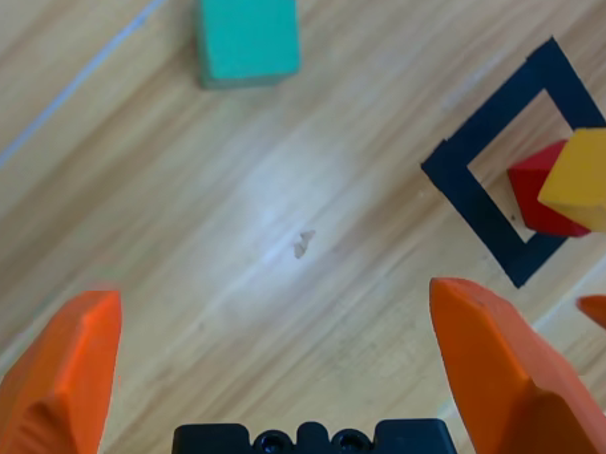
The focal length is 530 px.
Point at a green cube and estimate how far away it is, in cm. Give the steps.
Pixel: (246, 29)
Edges: (196, 34), (297, 28)
Apparent size = √((297 - 196)² + (34 - 28)²) = 101 px
Real size ≈ 4.3 cm
Depth = focal length · real size / apparent size = 530 · 4.3 / 101 = 22.6 cm
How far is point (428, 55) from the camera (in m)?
0.28
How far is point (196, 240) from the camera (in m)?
0.28
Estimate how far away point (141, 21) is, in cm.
24.8
